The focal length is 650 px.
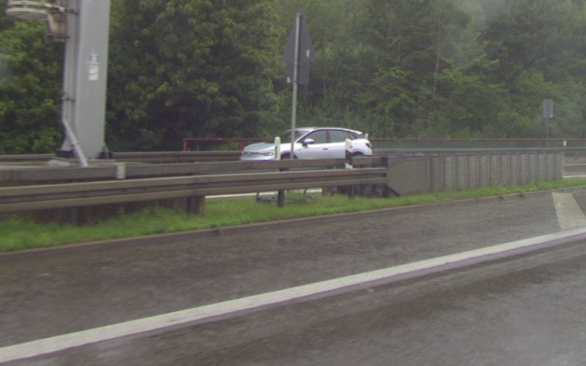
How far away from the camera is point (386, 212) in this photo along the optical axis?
12265mm

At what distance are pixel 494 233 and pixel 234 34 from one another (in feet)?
54.7

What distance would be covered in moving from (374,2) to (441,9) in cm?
597

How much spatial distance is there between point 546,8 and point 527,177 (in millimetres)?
37694

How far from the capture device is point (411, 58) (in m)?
49.9

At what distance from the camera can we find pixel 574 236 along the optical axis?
381 inches

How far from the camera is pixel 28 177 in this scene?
8348mm

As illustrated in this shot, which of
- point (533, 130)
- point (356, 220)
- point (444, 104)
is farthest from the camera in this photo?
point (444, 104)

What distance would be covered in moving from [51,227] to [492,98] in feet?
137

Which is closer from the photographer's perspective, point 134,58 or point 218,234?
point 218,234

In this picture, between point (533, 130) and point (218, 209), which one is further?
point (533, 130)

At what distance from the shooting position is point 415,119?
158 feet

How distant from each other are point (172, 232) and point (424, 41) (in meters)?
43.5

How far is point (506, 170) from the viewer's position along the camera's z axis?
55.4ft

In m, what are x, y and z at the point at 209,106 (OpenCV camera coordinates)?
(-3.30, -2.86, 25.37)

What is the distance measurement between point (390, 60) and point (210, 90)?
31849 mm

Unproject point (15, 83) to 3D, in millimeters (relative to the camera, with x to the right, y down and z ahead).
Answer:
(-9621, -3310, 21935)

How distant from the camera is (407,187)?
1382cm

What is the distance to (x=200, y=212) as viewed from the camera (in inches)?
422

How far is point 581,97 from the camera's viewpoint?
44643 mm

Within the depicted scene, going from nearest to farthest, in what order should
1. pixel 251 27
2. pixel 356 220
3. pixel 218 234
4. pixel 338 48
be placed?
pixel 218 234
pixel 356 220
pixel 251 27
pixel 338 48

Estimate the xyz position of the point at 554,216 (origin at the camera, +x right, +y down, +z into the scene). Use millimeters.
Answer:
(4460, 536, 11580)

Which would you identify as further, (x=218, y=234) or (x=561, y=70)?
(x=561, y=70)
